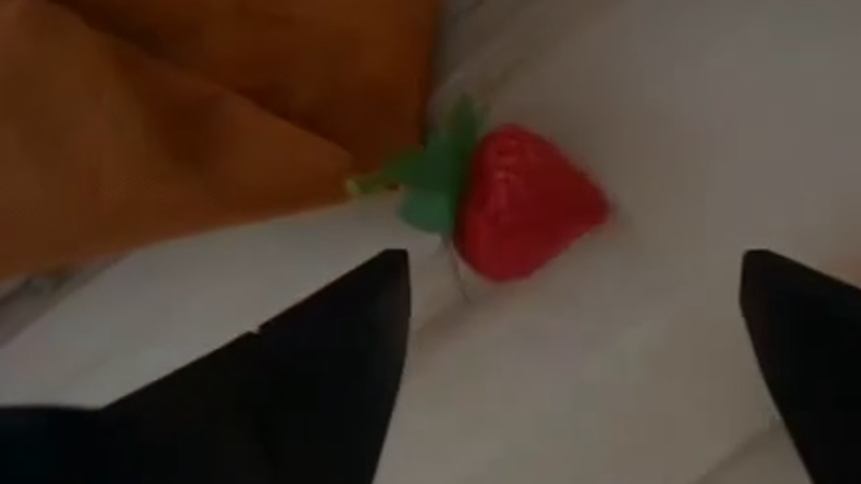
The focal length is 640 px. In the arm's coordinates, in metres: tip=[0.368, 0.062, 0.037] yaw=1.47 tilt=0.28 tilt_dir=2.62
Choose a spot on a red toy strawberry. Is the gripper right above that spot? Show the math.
Red toy strawberry: at (522, 200)
Going straight down, the gripper lands at: (558, 253)
Gap right in the picture: about -0.007 m
Gap up in the picture: about 0.012 m
Picture right, in the arm's axes = (cos(yaw), sin(yaw)) = (cos(1.47), sin(1.47)) = (0.101, 0.995)
Picture up, in the arm's axes = (-sin(yaw), cos(yaw)) = (-0.995, 0.101)
Move = gap right * picture right + gap up * picture up = -0.007 * (0.101, 0.995) + 0.012 * (-0.995, 0.101) = (-0.013, -0.006) m
Target = tip + move = (0.368, 0.062) + (-0.013, -0.006) = (0.355, 0.056) m
Length of the move = sqrt((-0.013)^2 + (-0.006)^2) = 0.014 m
Lined up (within 0.02 m)? 0.014 < 0.02, so yes
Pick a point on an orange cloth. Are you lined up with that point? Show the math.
Orange cloth: at (148, 12)
Going straight down, the gripper lands at: (558, 253)
Gap right in the picture: about -0.084 m
Gap up in the picture: about 0.051 m
Picture right, in the arm's axes = (cos(yaw), sin(yaw)) = (cos(1.47), sin(1.47)) = (0.101, 0.995)
Picture up, in the arm's axes = (-sin(yaw), cos(yaw)) = (-0.995, 0.101)
Move = gap right * picture right + gap up * picture up = -0.084 * (0.101, 0.995) + 0.051 * (-0.995, 0.101) = (-0.059, -0.078) m
Target = tip + move = (0.368, 0.062) + (-0.059, -0.078) = (0.309, -0.016) m
Length of the move = sqrt((-0.059)^2 + (-0.078)^2) = 0.098 m
Lined up (within 0.02 m)? 0.098 >= 0.02, so no
